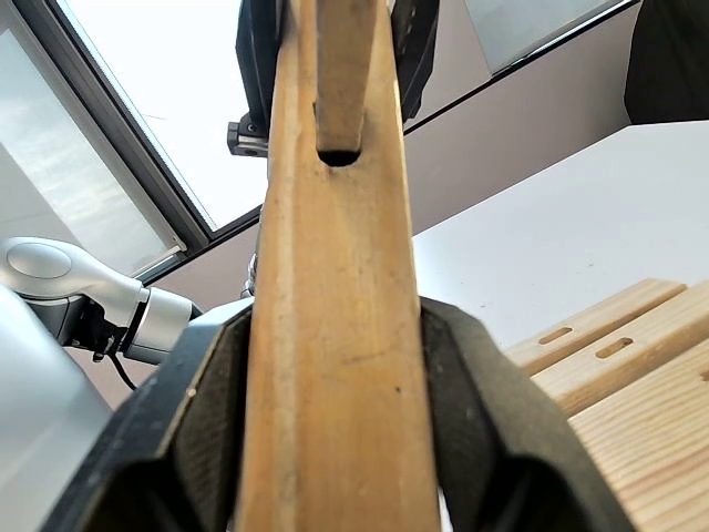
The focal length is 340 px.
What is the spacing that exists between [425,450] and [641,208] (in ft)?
1.793

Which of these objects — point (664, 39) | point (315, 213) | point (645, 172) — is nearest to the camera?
point (315, 213)

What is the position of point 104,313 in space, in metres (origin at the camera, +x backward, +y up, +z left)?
(-0.343, -0.028, 0.246)

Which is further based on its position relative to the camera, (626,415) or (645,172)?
(645,172)

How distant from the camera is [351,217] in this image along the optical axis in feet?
0.277

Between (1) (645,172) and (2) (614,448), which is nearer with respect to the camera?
(2) (614,448)

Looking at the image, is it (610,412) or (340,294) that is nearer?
(340,294)

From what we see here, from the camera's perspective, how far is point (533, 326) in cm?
36.1

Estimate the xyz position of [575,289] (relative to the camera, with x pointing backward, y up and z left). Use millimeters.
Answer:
(-376, -5, -255)

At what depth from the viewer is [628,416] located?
0.701 feet

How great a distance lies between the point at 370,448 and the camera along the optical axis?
6.7 centimetres

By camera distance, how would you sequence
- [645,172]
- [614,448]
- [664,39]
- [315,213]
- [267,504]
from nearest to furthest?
[267,504]
[315,213]
[614,448]
[645,172]
[664,39]

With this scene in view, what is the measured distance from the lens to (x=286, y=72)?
0.344 ft

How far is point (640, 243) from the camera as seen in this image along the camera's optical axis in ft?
1.268

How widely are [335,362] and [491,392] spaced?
0.102 feet

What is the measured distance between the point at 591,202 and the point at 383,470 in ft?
2.035

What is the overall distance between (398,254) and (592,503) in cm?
5.6

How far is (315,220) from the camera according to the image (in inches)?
3.31

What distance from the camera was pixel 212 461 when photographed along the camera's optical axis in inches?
2.52

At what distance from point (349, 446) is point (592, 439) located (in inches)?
8.77

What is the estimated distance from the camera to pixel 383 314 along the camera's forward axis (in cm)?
7.7

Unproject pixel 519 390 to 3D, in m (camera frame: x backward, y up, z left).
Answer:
(-0.059, -0.019, -0.030)
